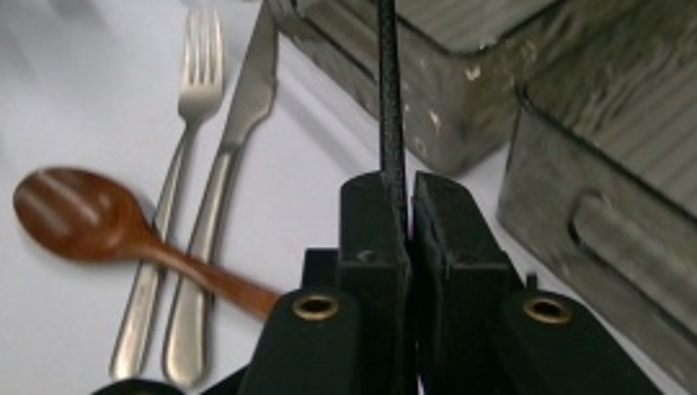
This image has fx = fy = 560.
depth reading for the spot at (189, 55) (centimeters) ... 32.0
range to the spot at (602, 189) (centimeters) ... 17.3
nearest pick (the spot at (163, 269), the spot at (527, 360)) ... spot at (527, 360)
depth excess of the spot at (646, 60) over the spot at (383, 367) (centimeters) ... 17.9
the spot at (65, 218) camera depth (centimeters) ... 24.2
